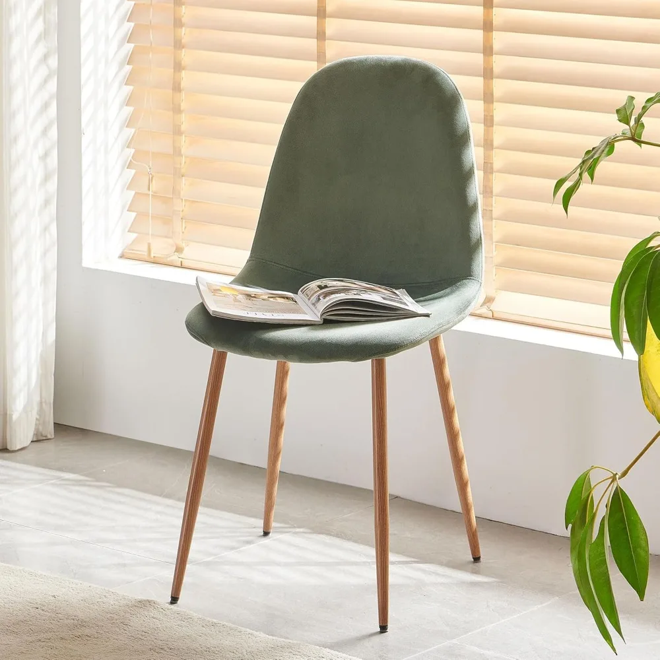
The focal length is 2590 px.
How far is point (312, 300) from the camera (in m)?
4.296
